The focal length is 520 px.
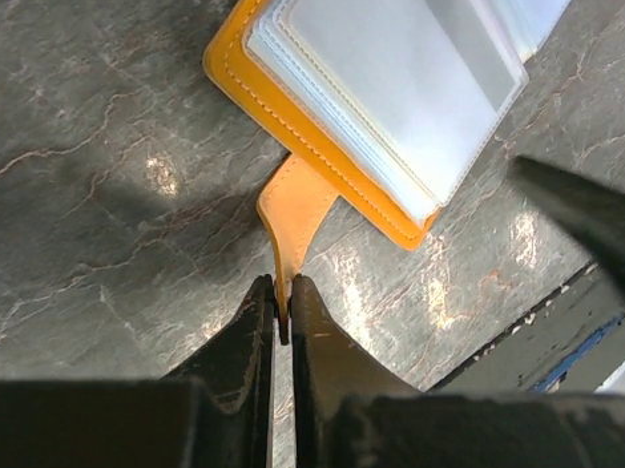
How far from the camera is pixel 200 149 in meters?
0.133

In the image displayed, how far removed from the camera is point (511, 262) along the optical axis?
0.248 meters

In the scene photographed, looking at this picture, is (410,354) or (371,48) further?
(410,354)

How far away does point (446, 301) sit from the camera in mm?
226

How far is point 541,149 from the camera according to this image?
231mm

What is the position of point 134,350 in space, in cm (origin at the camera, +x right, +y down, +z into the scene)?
(-4.9, 3.2, 14.1)

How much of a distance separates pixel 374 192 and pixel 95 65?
0.296 ft

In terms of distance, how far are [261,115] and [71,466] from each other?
11.2 cm

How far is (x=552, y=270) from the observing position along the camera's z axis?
27.7 cm

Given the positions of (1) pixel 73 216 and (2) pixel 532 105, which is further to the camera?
(2) pixel 532 105

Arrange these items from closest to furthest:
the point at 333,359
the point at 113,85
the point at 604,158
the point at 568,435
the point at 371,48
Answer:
the point at 568,435 → the point at 333,359 → the point at 113,85 → the point at 371,48 → the point at 604,158

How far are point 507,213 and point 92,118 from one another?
17.9 cm

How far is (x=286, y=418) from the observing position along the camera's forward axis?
4.19 inches

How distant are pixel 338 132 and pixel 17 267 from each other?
89 millimetres

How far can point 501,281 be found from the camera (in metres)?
0.248

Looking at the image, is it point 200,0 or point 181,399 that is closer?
point 181,399

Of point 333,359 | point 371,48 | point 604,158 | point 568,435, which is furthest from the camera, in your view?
point 604,158

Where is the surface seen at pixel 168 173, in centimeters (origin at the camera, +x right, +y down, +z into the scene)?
(-3.6, -1.5, 13.0)

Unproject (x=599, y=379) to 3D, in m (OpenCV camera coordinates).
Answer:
(0.196, 0.100, 0.364)

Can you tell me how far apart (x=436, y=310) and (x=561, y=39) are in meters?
0.122

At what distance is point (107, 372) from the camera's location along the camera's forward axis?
5.45 inches

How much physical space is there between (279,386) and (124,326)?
0.055 metres

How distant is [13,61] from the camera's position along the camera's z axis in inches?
4.01
